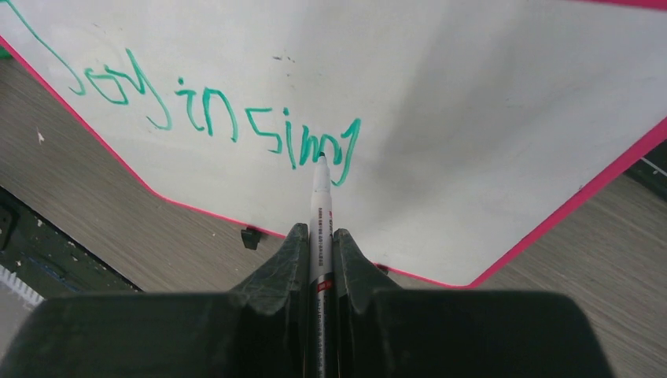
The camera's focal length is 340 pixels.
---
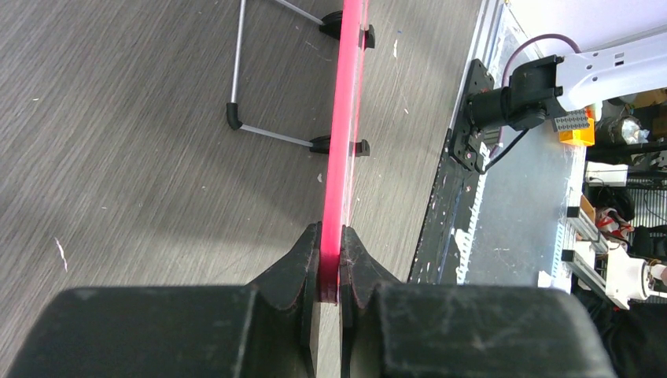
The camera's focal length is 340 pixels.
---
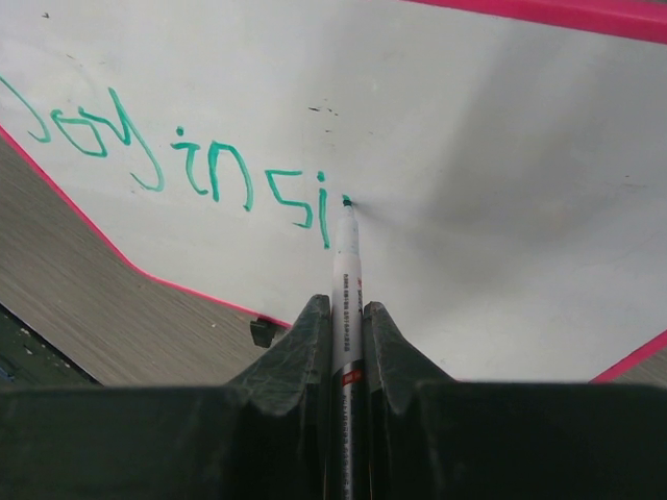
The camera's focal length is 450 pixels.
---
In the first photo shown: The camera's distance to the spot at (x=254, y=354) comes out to 2.0 inches.
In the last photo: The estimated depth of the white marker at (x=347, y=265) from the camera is 5.6 inches.
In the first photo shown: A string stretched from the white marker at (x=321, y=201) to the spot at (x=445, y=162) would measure 2.9 inches.
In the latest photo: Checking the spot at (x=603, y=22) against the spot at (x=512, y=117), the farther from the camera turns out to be the spot at (x=512, y=117).
